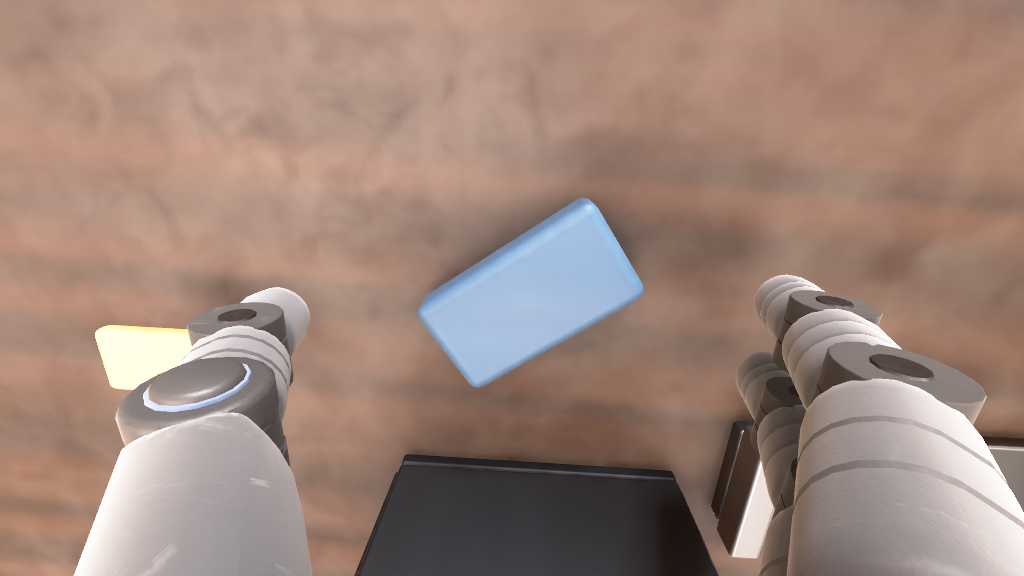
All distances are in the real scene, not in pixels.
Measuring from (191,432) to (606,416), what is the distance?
0.187 meters

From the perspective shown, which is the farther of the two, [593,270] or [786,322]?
[593,270]

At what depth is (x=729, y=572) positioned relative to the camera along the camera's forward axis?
0.254 m

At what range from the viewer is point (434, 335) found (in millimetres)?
182

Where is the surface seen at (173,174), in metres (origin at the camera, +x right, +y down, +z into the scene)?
(-0.152, -0.051, 0.186)

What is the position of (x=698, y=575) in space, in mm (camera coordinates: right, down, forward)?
(78, 120, 173)

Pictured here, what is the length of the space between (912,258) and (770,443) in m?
0.143

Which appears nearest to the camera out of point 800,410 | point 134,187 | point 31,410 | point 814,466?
point 814,466

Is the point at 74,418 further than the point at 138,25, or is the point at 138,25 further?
the point at 74,418

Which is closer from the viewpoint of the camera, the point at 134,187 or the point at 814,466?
the point at 814,466

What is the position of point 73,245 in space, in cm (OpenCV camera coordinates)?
(-21.1, -2.0, 19.9)

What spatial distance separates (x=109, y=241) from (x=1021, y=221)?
41.4 cm

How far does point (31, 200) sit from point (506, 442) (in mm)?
256

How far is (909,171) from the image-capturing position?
175 millimetres

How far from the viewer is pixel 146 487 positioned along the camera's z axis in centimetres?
6.2

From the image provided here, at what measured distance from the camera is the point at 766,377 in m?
0.140

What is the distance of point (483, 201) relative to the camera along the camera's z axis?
0.185 meters

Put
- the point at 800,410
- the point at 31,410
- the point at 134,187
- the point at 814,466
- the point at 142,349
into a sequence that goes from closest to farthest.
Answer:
the point at 814,466 < the point at 800,410 < the point at 142,349 < the point at 134,187 < the point at 31,410

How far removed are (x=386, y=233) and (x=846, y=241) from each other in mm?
208

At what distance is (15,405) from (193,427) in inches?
10.81

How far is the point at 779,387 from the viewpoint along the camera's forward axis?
130 millimetres

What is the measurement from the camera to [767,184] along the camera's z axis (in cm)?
17.9

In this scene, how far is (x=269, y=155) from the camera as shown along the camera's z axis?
0.182 metres
